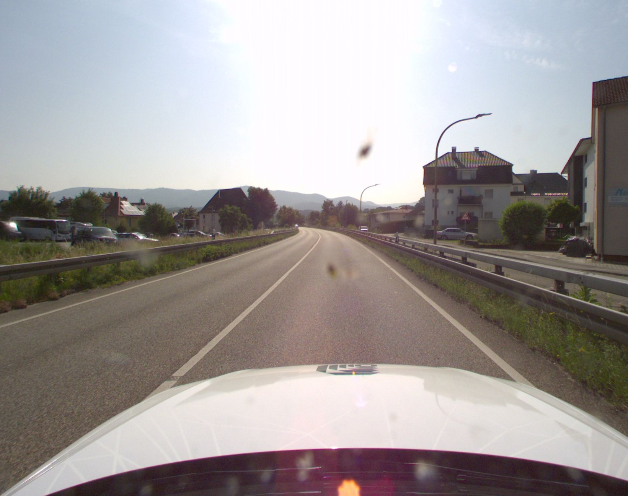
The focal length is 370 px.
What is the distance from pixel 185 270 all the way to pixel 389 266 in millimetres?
7550

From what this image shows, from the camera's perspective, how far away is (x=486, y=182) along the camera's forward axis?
5096 centimetres

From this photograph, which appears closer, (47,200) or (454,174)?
(454,174)

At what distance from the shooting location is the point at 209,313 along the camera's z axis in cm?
691

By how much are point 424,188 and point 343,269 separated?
45.6m

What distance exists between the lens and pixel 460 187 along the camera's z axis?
2075 inches

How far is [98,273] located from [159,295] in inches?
125

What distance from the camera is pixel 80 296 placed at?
30.1ft

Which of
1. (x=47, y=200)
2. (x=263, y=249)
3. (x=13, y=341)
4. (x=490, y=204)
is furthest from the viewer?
(x=47, y=200)

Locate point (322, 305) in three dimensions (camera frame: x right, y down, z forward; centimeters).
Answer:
(18, 110, 734)

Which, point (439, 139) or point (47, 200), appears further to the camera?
point (47, 200)

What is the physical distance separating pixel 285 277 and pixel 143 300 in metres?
4.06

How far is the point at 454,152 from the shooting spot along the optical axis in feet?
182

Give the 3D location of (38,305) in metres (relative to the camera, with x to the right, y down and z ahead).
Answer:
(-5.71, 1.16, 8.34)

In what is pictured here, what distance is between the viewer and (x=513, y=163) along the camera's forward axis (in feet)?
165

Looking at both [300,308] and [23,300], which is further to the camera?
[23,300]

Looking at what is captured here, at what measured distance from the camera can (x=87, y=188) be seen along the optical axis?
208 feet

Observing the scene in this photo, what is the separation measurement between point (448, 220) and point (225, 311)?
5162 cm

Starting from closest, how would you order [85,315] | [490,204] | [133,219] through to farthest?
1. [85,315]
2. [490,204]
3. [133,219]

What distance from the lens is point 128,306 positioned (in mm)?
7906

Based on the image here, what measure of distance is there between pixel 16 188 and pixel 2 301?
6298 cm

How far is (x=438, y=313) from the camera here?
21.0ft

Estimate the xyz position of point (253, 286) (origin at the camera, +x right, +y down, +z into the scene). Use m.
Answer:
(-1.55, 0.98, 9.98)
